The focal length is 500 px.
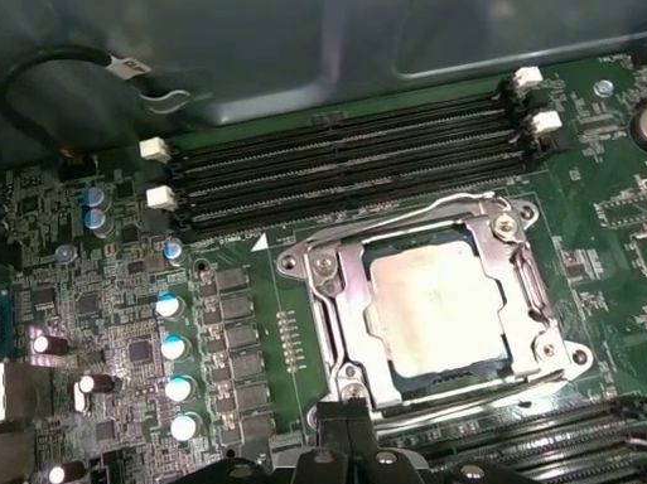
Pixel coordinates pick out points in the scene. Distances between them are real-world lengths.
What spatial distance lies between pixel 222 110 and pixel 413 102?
7.8 centimetres

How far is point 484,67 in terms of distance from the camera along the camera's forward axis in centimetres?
20.8

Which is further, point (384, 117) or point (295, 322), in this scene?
point (384, 117)

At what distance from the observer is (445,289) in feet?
0.585

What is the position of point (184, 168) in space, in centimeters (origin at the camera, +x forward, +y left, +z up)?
(19.0, 5.3, 2.8)

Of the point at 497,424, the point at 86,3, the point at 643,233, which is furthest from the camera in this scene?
the point at 643,233

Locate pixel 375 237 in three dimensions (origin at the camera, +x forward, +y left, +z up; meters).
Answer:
(0.186, -0.019, 0.002)

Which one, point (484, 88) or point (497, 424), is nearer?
point (497, 424)

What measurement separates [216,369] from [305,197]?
0.235 feet

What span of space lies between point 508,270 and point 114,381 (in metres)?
0.146

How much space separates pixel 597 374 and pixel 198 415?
14.1 cm

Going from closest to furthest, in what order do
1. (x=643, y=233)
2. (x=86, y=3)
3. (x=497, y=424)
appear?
(x=86, y=3) → (x=497, y=424) → (x=643, y=233)

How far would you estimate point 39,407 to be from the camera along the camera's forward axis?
0.168 meters

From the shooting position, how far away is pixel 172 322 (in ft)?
0.593

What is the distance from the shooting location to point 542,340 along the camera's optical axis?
175mm

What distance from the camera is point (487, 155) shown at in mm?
200

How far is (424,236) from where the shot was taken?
0.623 ft

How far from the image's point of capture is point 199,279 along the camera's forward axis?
18.5 centimetres

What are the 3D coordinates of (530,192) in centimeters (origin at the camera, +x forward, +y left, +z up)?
(19.9, -8.2, 2.0)

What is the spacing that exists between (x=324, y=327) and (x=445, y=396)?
0.047 metres

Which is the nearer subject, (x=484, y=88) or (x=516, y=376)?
(x=516, y=376)

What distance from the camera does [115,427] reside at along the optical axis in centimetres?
17.1

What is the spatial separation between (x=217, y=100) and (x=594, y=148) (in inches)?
6.07
